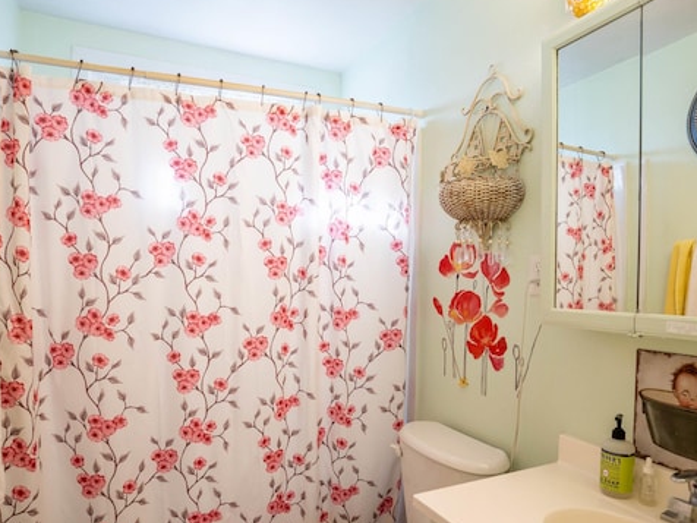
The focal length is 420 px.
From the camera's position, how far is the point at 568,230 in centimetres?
114

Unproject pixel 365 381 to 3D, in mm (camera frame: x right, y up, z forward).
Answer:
(67, -504, 1752)

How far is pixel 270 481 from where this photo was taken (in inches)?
62.6

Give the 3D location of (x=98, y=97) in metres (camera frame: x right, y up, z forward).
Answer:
(-0.84, 0.55, 1.38)

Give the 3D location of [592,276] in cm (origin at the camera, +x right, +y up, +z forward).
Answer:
(61, -4, 108)

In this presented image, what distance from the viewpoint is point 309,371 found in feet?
5.36

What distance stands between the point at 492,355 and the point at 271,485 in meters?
0.97

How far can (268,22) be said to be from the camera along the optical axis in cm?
207

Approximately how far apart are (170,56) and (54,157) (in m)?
1.18

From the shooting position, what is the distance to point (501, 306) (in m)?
1.47

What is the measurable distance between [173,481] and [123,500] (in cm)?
16

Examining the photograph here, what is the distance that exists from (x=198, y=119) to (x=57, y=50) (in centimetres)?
116

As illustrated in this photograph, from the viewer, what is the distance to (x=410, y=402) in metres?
1.90

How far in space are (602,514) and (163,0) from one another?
243 cm

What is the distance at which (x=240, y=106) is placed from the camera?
1543 mm

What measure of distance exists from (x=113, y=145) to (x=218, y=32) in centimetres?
111

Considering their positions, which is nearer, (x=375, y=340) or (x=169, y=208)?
(x=169, y=208)

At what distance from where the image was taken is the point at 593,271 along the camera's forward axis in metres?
1.08

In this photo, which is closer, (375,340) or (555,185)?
(555,185)

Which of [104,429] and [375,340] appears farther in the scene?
[375,340]

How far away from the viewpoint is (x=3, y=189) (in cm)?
129
